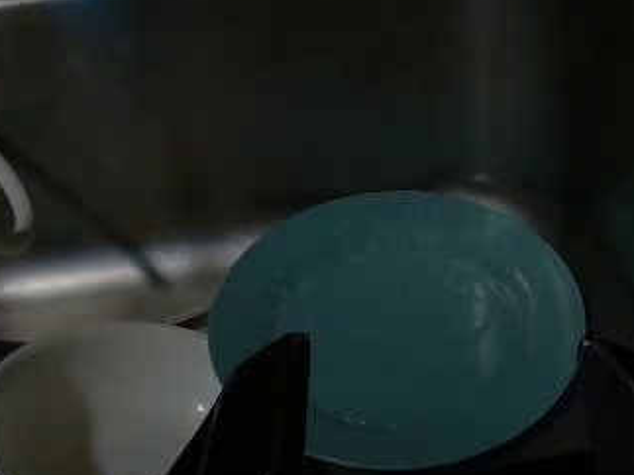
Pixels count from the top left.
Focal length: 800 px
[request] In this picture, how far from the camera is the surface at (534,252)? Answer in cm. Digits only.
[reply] 46.2
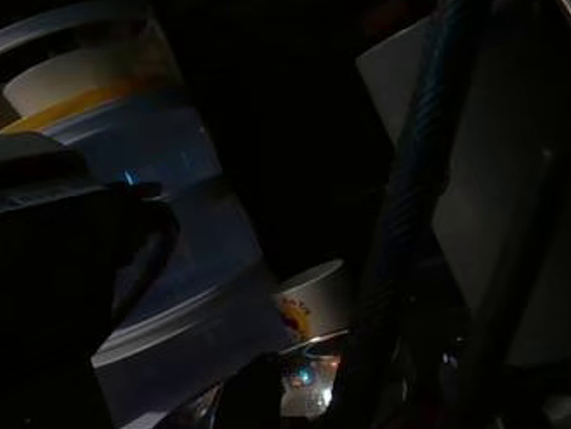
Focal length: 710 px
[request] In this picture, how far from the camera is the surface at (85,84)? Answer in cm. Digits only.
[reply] 73.8
